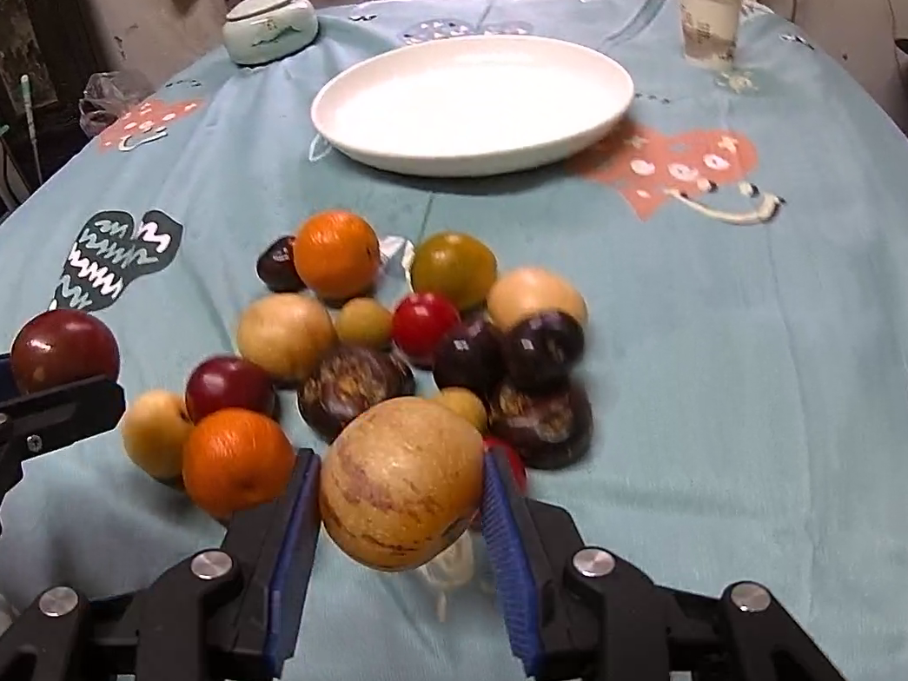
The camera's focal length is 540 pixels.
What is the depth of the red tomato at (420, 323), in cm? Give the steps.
Real span ≈ 3.0 cm
Opposite edges: (402, 350), (440, 294)
Apparent span = √((440 - 402)² + (350 - 294)²) = 68 px
Distance = focal length × real span / apparent span = 540 × 3.0 / 68 = 23.8 cm
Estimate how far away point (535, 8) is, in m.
0.594
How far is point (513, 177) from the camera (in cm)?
33.5
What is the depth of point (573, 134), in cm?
30.3
